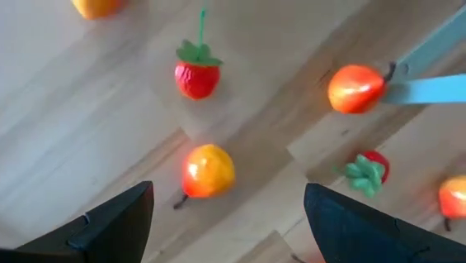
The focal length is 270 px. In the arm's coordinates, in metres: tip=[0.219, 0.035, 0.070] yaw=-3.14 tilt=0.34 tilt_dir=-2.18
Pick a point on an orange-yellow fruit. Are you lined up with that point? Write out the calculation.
Orange-yellow fruit: pixel (207, 170)
Spot straight below the gripper: (207, 179)
Gap right in the image: about 0.000 m
Gap up in the image: about 0.005 m
Image right, in the arm's axes = (cos(yaw), sin(yaw)) = (cos(-3.14), sin(-3.14)) = (-1.000, -0.002)
Image up, in the arm's axes = (-sin(yaw), cos(yaw)) = (0.002, -1.000)
Move = gap right * image right + gap up * image up = 0.000 * (-1.000, -0.002) + 0.005 * (0.002, -1.000) = (0.000, -0.005) m
New position = tip + move = (0.219, 0.035) + (0.000, -0.005) = (0.219, 0.030) m
Length of the move = sqrt(0.000^2 + (-0.005)^2) = 0.005 m
Lined up (within 0.02 m)? 0.005 < 0.02, so yes
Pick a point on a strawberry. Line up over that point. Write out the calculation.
Strawberry: pixel (197, 76)
Spot straight below the gripper: (207, 179)
Gap right in the image: about -0.005 m
Gap up in the image: about 0.058 m
Image right, in the arm's axes = (cos(yaw), sin(yaw)) = (cos(-3.14), sin(-3.14)) = (-1.000, -0.002)
Image up, in the arm's axes = (-sin(yaw), cos(yaw)) = (0.002, -1.000)
Move = gap right * image right + gap up * image up = -0.005 * (-1.000, -0.002) + 0.058 * (0.002, -1.000) = (0.005, -0.058) m
New position = tip + move = (0.219, 0.035) + (0.005, -0.058) = (0.224, -0.023) m
Length of the move = sqrt(0.005^2 + (-0.058)^2) = 0.058 m
Lined up before moving (within 0.02 m)? 0.058 >= 0.02, so no
